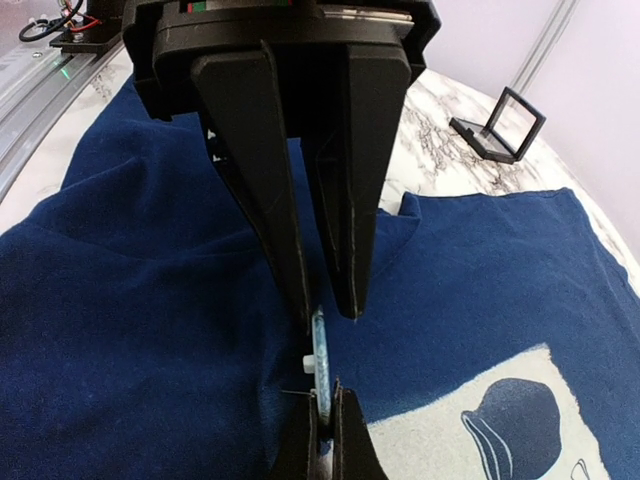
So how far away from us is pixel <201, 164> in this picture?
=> Looking through the camera, pixel <201, 164> is about 18 centimetres away.
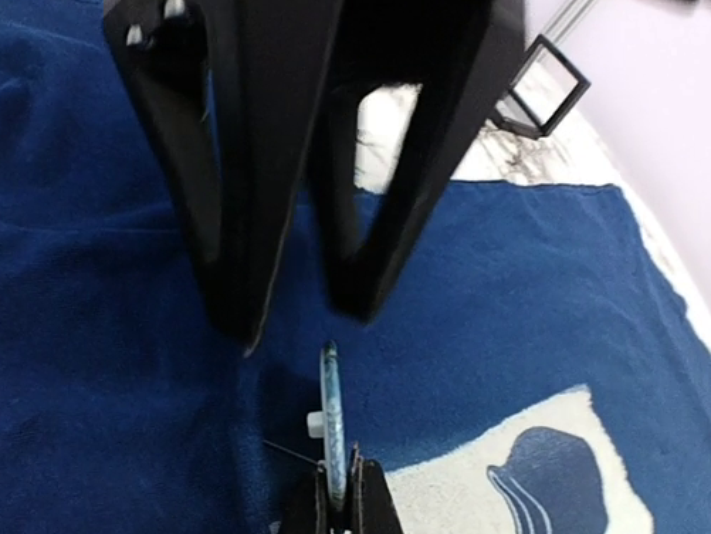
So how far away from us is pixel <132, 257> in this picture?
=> Looking through the camera, pixel <132, 257> is about 12 centimetres away.
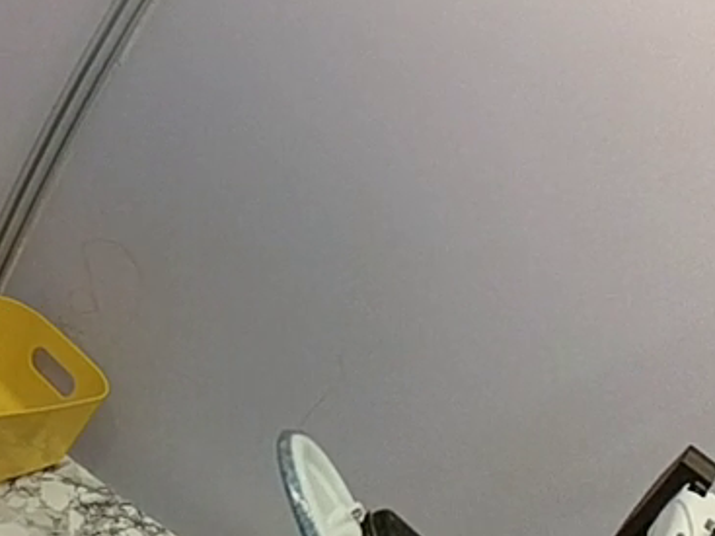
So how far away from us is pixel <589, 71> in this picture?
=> Looking through the camera, pixel <589, 71> is about 68 centimetres away.
